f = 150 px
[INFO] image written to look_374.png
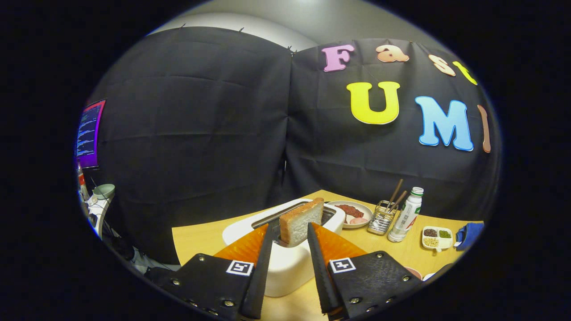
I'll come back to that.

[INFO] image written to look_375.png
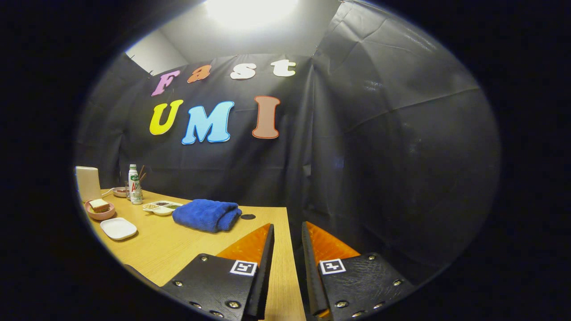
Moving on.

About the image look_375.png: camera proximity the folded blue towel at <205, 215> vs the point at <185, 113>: The folded blue towel at <205, 215>.
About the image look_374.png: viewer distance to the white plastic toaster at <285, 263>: 12.5 centimetres.
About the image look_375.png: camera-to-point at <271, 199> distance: 83.6 centimetres.
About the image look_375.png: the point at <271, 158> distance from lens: 85.5 centimetres.
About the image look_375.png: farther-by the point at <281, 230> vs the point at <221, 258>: 32.5 centimetres.
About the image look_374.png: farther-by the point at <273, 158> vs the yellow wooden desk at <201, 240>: 76.8 centimetres.
